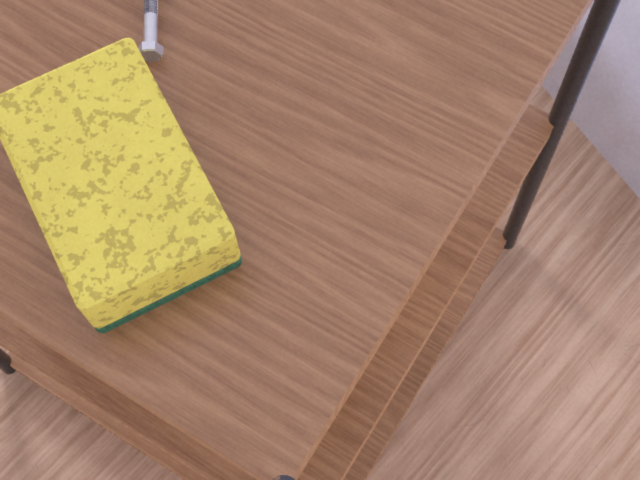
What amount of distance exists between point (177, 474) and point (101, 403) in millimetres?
201

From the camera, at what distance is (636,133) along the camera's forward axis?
0.80m

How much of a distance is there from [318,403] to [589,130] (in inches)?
22.06

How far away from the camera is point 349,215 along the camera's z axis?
1.334ft

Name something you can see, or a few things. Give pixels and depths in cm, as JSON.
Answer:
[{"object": "sponge", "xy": [115, 186], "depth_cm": 37.6}]

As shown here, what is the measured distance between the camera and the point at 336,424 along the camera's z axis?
0.58m

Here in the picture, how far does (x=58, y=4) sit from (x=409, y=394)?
1.457 feet

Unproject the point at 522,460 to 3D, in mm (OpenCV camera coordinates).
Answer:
(154, 168, 782)

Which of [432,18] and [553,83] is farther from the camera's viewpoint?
[553,83]

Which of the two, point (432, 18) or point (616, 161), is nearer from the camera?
point (432, 18)

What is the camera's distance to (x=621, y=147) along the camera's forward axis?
2.744ft

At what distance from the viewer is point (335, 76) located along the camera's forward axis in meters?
0.43

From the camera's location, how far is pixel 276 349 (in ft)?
1.27

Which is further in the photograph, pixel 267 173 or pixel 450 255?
pixel 450 255

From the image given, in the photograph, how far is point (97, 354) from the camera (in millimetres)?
389

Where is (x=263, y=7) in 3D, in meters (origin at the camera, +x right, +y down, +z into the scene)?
(-0.024, -0.100, 0.442)

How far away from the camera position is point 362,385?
0.58 meters

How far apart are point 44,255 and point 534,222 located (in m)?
0.53
